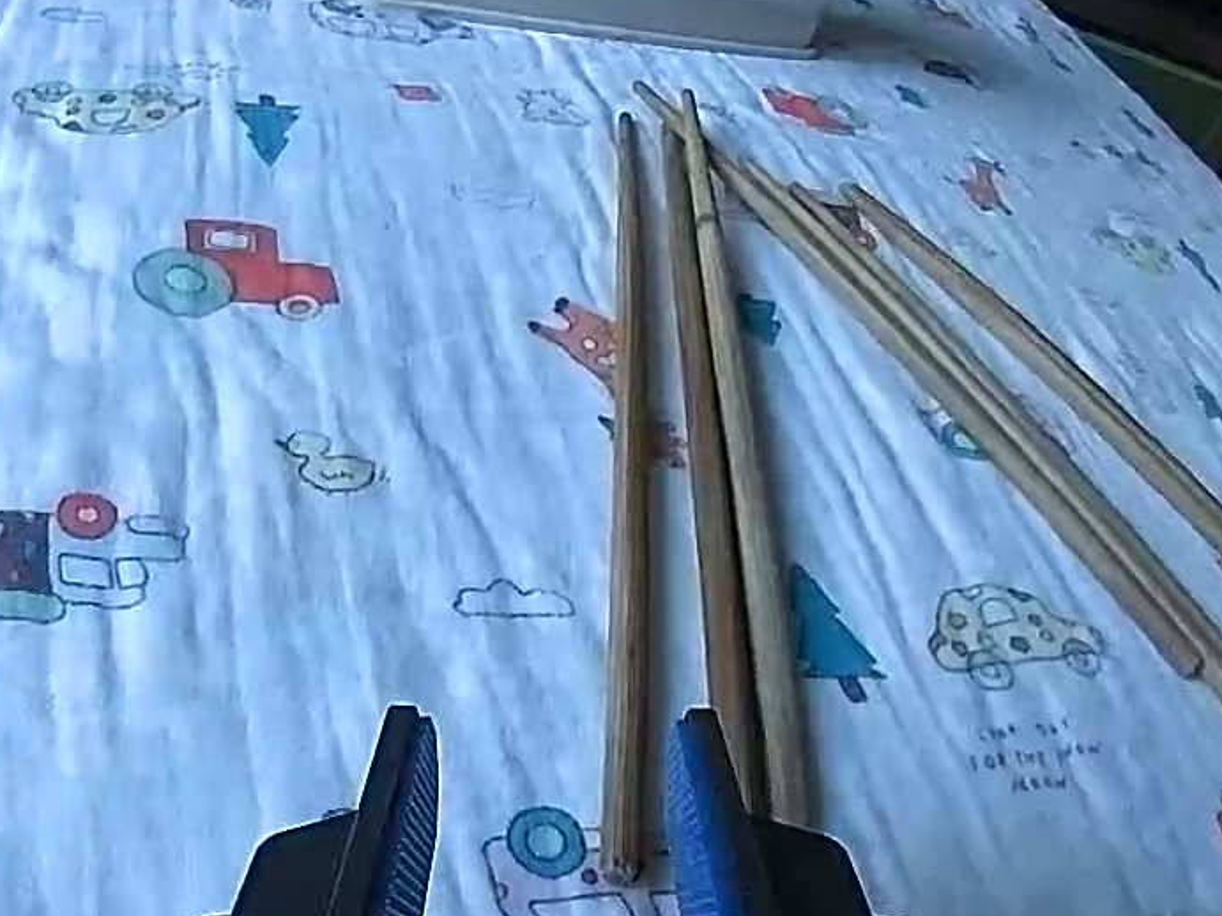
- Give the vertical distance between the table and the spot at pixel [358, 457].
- Its height is 0.000 metres.
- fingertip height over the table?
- The drop is 0.044 metres.
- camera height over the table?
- The camera is at 0.159 metres.
